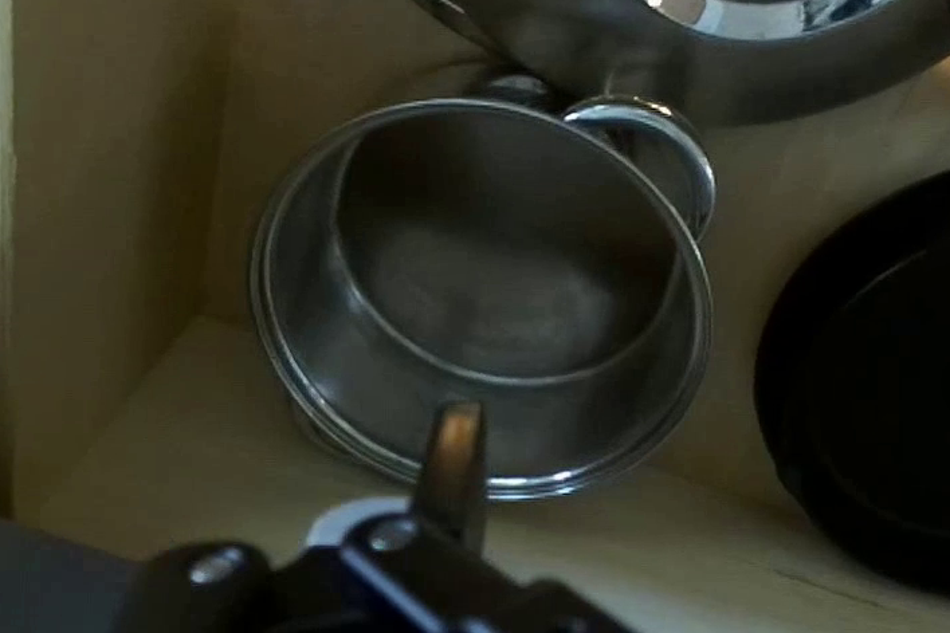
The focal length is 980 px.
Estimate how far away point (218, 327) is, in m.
0.579
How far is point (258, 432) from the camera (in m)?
0.531
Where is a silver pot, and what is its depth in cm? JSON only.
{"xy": [502, 258], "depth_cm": 53.6}
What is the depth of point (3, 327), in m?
0.392
